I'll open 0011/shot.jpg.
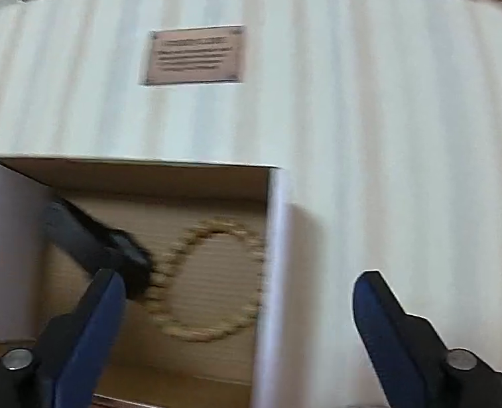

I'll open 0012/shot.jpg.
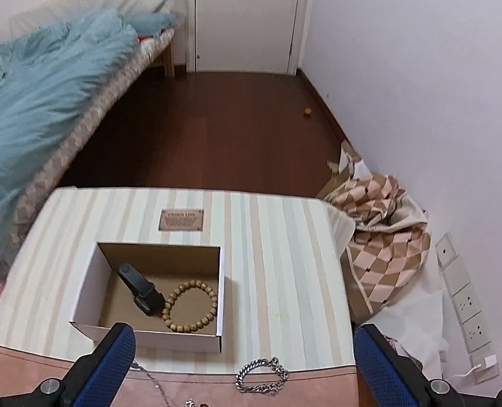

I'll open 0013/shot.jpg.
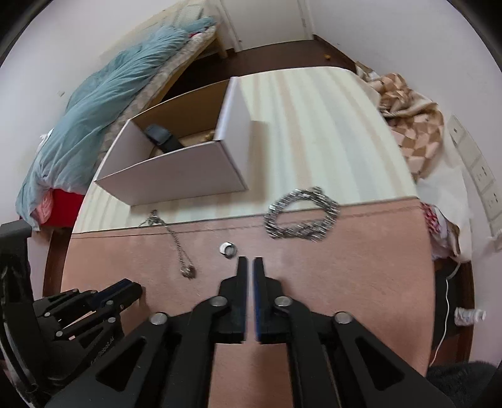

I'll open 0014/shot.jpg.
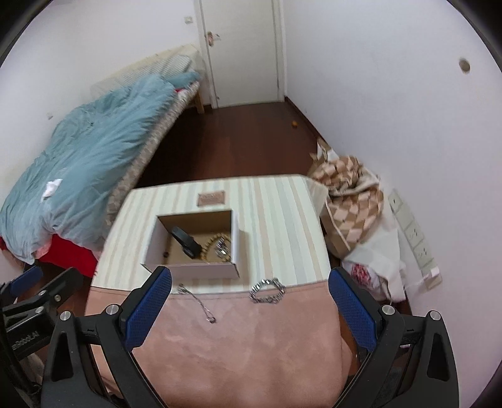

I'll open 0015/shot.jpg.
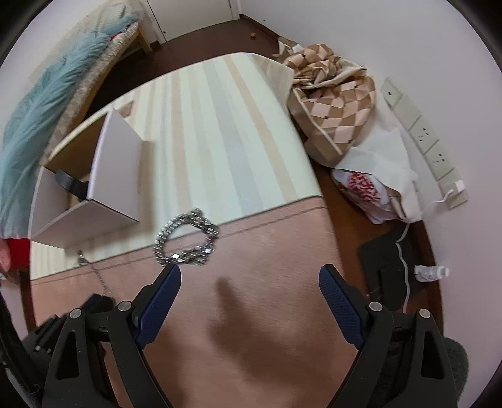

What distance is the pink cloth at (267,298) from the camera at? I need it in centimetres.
Approximately 14.6 centimetres.
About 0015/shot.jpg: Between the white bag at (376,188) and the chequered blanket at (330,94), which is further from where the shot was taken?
The chequered blanket.
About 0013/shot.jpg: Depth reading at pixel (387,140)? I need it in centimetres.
Approximately 17.4 centimetres.
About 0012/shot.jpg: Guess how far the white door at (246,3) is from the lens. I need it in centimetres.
Approximately 185.4 centimetres.
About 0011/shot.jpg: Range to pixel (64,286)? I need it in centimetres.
Approximately 26.0 centimetres.
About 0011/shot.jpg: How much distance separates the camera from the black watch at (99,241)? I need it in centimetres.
Approximately 21.3 centimetres.
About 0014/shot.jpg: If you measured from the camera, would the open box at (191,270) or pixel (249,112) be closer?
The open box at (191,270).
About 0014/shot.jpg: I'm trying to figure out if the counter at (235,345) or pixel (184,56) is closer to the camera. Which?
The counter at (235,345).
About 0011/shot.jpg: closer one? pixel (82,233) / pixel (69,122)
Pixel (82,233).
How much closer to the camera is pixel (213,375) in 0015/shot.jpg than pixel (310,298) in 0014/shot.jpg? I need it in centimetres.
19.4 centimetres.
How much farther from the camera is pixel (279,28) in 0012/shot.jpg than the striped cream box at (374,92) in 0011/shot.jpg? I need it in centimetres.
176.7 centimetres.
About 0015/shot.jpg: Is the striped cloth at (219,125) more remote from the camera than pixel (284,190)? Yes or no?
Yes.
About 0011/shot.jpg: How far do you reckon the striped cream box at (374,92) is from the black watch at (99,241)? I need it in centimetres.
Approximately 19.9 centimetres.
